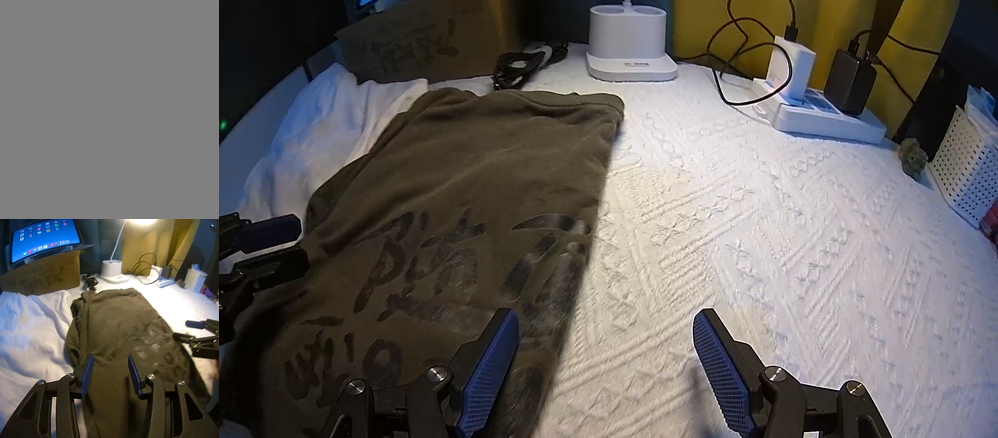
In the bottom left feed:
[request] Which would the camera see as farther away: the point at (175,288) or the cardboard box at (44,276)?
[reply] point at (175,288)
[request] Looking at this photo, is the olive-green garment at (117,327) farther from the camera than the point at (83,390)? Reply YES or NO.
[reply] YES
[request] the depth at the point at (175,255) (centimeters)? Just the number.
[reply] 34.1
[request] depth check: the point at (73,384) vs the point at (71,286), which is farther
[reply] point at (71,286)
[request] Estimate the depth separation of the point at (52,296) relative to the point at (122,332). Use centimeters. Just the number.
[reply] 3.1
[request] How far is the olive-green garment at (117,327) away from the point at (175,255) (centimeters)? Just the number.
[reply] 51.1
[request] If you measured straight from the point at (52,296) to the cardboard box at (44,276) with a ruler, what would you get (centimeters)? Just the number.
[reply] 10.7
